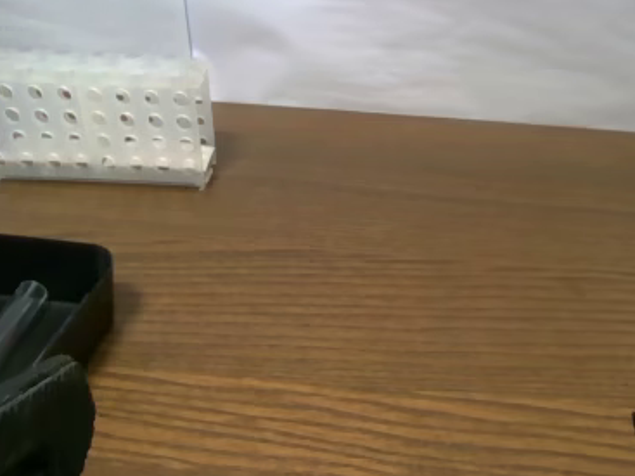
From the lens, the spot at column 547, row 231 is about 44 cm away.
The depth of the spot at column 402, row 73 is 59 cm.
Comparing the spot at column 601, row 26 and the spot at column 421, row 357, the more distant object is the spot at column 601, row 26.
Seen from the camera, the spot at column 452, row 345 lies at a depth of 34 cm.
